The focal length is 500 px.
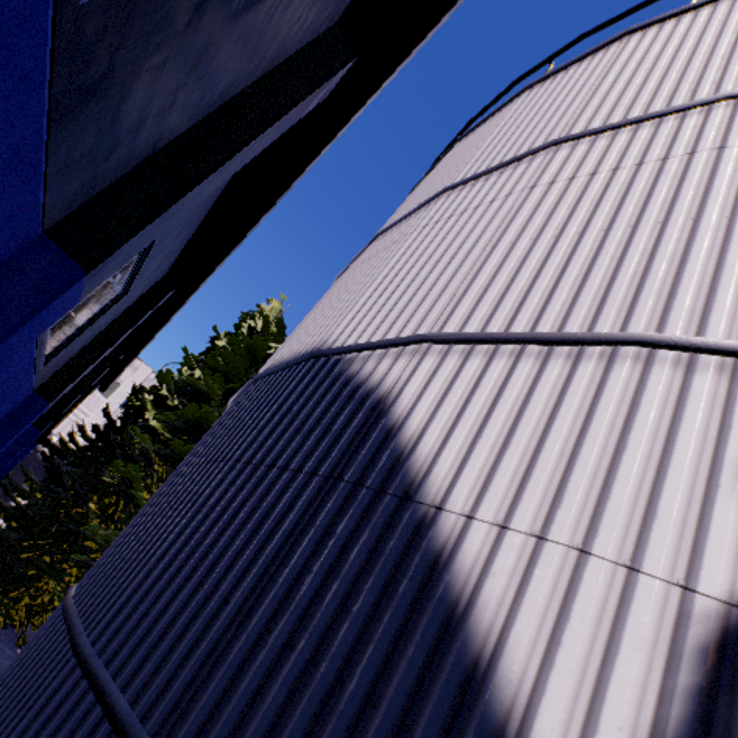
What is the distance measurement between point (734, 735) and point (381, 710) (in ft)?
4.01

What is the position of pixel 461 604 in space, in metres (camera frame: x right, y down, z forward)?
(0.41, 1.07, 2.30)

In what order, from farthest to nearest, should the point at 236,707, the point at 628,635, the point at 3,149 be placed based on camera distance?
the point at 3,149, the point at 236,707, the point at 628,635

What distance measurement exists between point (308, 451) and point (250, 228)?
8.59 metres

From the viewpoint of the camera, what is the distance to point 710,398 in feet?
8.54

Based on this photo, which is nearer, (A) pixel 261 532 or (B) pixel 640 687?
(B) pixel 640 687

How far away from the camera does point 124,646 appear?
125 inches

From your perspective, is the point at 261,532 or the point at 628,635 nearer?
the point at 628,635

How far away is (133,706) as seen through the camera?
2715 millimetres

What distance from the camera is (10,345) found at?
4.25 meters

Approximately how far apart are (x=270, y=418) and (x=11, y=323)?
234 cm

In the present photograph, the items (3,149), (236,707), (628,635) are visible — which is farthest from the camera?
(3,149)

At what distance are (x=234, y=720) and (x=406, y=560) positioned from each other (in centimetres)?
111

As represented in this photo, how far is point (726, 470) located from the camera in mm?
2333

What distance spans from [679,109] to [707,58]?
115cm

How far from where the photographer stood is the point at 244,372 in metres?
18.4

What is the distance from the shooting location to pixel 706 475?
2.34 m

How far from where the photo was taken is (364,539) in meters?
2.80

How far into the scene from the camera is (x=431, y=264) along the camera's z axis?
5050 mm

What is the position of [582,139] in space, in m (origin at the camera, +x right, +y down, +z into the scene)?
(2.16, -2.34, 5.33)

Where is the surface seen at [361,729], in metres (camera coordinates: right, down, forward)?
(-0.04, 1.51, 2.09)

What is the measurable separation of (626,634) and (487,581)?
56cm

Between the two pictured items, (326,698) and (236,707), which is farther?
(236,707)
